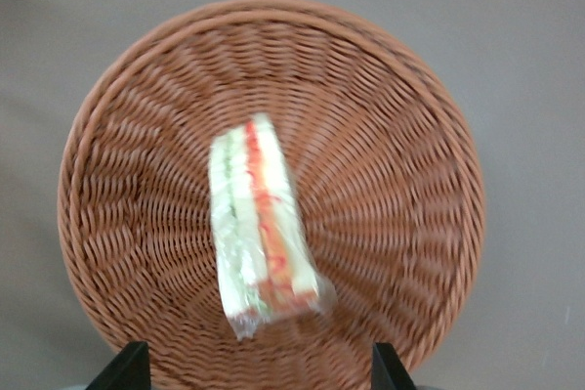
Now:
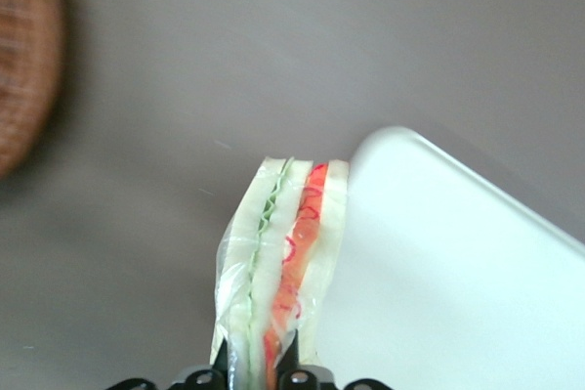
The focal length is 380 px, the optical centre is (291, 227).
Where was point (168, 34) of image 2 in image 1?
[534, 220]
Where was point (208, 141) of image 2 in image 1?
[559, 313]
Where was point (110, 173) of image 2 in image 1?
[457, 346]
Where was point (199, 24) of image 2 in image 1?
[566, 210]
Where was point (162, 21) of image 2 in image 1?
[530, 209]
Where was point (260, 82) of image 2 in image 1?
out of view
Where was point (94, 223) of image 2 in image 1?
out of view
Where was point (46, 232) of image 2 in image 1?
out of view
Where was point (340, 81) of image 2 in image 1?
out of view
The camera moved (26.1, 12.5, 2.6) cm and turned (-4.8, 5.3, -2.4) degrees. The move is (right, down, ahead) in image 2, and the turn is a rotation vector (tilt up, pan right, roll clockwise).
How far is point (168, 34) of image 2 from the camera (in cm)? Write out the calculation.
Match in image 1: (534, 220)
Lens distortion: small
With the camera's turn undone = (534, 220) rotated by (4.8, -5.3, 2.4) degrees = (489, 198)
Disparity in x = 489 − 168 = 321 px
Pixels from centre = 489 − 291 = 198 px
Depth = (focal length × move right − pixels from centre × move ahead) ÷ disparity = (380 × 26.1 − 198 × 2.6) ÷ 321 = (9918 − 514.8) ÷ 321 = 9403.2 ÷ 321 = 29.3 cm
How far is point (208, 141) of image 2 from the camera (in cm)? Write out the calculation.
Match in image 1: (559, 313)
Lens distortion: small
With the camera's turn undone = (559, 313) rotated by (4.8, -5.3, 2.4) degrees = (503, 286)
Disparity in x = 503 − 208 = 295 px
Pixels from centre = 503 − 291 = 212 px
Depth = (focal length × move right − pixels from centre × move ahead) ÷ disparity = (380 × 26.1 − 212 × 2.6) ÷ 295 = (9918 − 551.2) ÷ 295 = 9366.8 ÷ 295 = 31.8 cm
